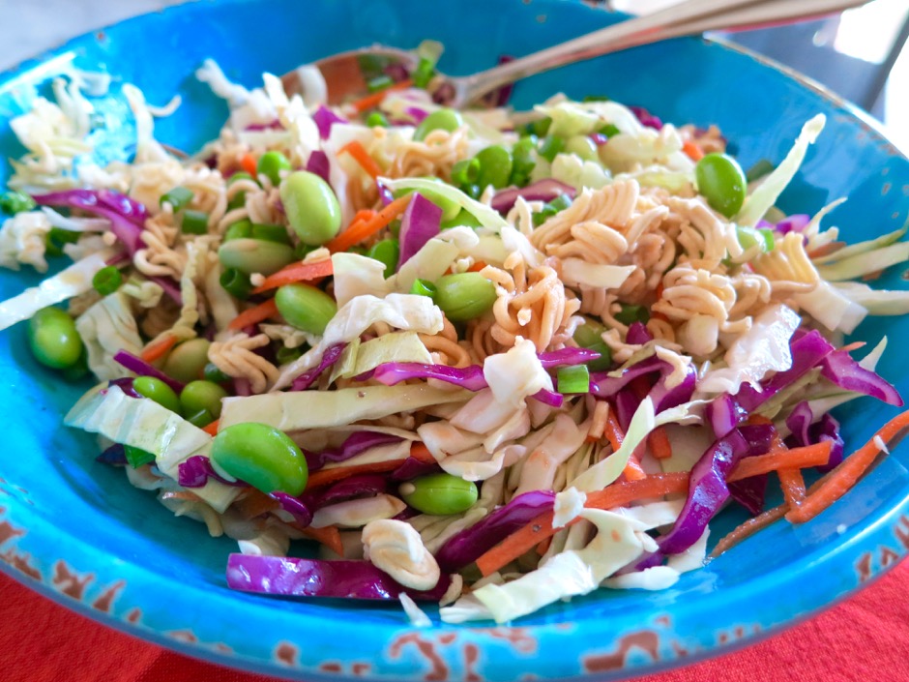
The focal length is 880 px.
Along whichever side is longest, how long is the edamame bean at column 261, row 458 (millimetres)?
16
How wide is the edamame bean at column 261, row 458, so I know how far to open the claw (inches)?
0.4
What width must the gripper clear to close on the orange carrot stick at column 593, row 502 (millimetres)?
4
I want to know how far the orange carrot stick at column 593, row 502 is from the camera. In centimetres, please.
14.1
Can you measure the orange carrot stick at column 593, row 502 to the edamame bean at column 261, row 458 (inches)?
2.1
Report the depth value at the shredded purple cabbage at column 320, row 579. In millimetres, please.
135
